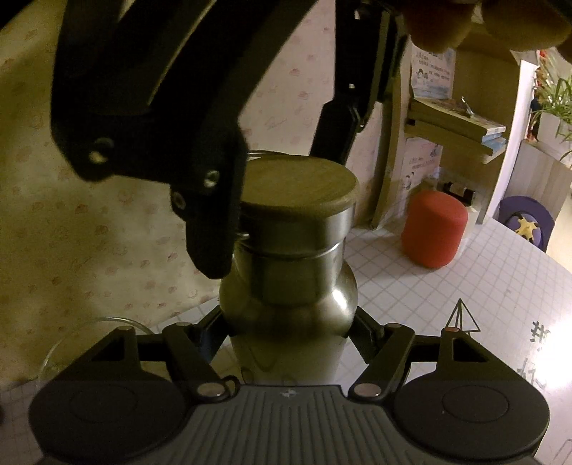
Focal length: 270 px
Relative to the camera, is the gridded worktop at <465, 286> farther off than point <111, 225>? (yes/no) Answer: Yes
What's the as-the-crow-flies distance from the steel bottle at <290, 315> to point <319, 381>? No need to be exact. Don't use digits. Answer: Sixty millimetres
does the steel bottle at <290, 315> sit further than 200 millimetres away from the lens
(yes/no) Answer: No
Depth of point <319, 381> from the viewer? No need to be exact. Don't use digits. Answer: One hundred thirty-four millimetres
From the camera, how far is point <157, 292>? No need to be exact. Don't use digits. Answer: Two hundred thirty-four millimetres
